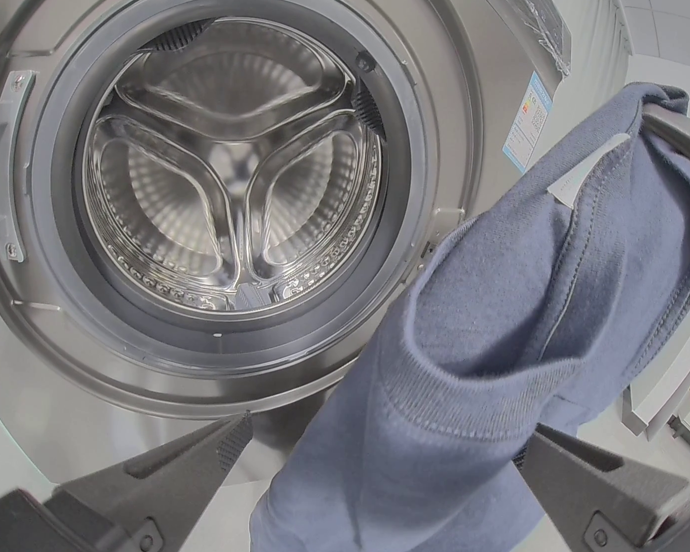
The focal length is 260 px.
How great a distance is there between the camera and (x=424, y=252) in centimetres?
28.2

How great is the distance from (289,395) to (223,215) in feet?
1.109

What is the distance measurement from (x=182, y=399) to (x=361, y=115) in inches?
13.75

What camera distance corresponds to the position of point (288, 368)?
0.924ft

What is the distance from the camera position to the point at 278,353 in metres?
0.265

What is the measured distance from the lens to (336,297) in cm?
30.9

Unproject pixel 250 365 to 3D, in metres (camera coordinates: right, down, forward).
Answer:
(-0.099, 0.093, 0.254)

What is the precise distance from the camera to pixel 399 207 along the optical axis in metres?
0.255

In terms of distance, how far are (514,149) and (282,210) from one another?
41.4 centimetres

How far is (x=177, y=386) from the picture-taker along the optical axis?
227 millimetres

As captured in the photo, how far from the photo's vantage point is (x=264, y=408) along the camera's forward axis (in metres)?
0.289

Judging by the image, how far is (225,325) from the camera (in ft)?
0.960

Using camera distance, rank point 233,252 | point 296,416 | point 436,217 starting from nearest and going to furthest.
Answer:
point 436,217 < point 296,416 < point 233,252

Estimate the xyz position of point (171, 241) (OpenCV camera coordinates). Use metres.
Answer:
(-0.318, -0.064, 0.427)

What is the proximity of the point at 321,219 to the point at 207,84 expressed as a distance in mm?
345

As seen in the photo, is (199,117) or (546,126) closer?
(546,126)

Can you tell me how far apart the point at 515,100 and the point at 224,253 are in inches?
21.05

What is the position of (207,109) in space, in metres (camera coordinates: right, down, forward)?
(-0.227, -0.270, 0.353)

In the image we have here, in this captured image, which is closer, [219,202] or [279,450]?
[279,450]

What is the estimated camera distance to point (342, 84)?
1.360 feet

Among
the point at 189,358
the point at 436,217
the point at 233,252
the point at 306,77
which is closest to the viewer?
the point at 189,358

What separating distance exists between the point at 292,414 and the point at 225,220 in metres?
0.355

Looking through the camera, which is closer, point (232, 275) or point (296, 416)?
point (296, 416)
